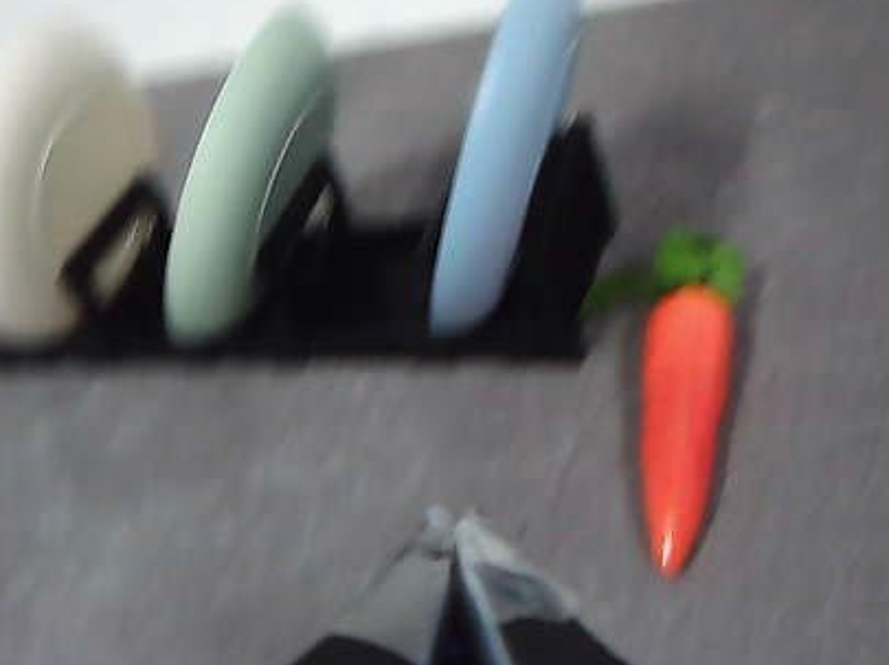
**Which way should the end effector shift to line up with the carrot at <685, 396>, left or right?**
right

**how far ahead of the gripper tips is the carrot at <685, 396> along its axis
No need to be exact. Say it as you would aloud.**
twenty-eight centimetres

